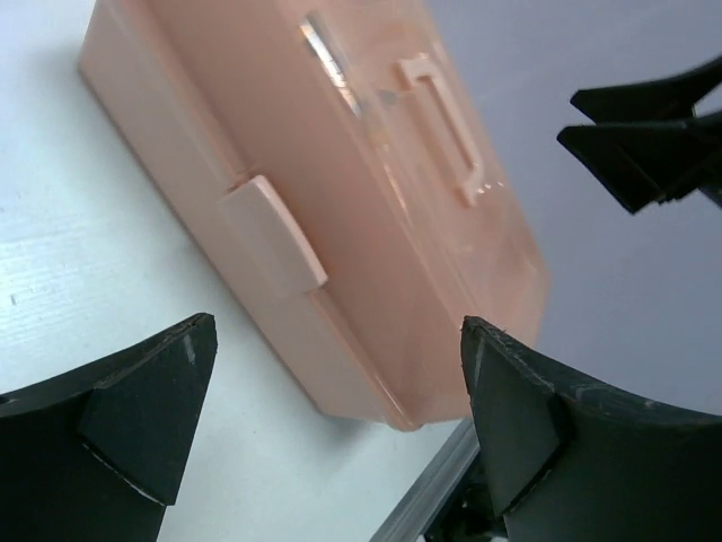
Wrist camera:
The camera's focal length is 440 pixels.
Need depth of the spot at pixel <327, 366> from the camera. 38.9 centimeters
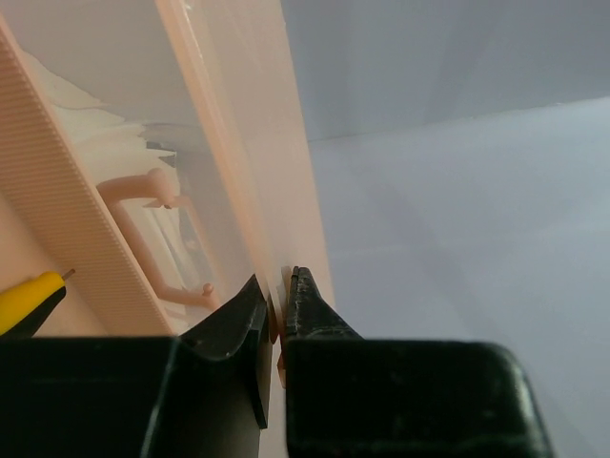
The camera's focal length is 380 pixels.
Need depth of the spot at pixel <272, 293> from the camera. 11.7 centimeters
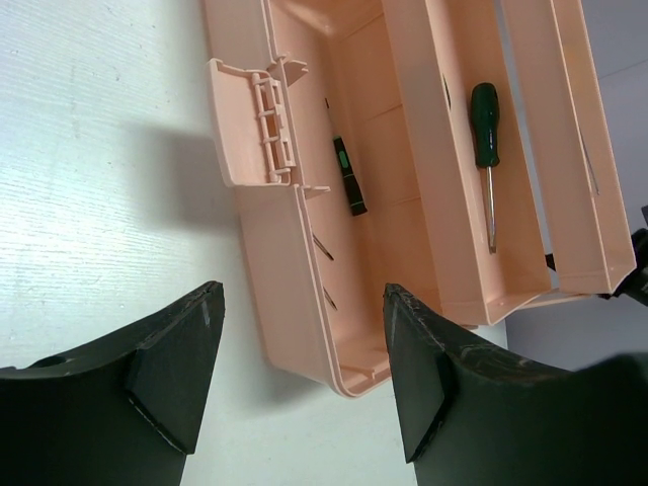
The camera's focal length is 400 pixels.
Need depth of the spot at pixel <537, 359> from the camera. 75.4 centimeters
